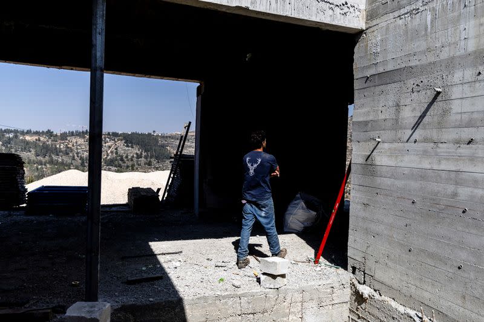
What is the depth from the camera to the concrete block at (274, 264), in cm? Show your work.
Edges: (259, 263), (288, 268)
Real size across the line of sight ≈ 34.3 cm
Apparent size = √((288 − 259)² + (268 − 263)²) = 29 px
Focal length ≈ 350 px
Depth = focal length × real size ÷ apparent size = 350 × 34.3 ÷ 29 = 414.0 cm
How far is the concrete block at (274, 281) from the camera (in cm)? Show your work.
Edges: (259, 280), (286, 281)
Real size across the line of sight ≈ 31.2 cm
Apparent size = √((286 − 259)² + (281 − 280)²) = 27 px
Depth = focal length × real size ÷ apparent size = 350 × 31.2 ÷ 27 = 404.4 cm
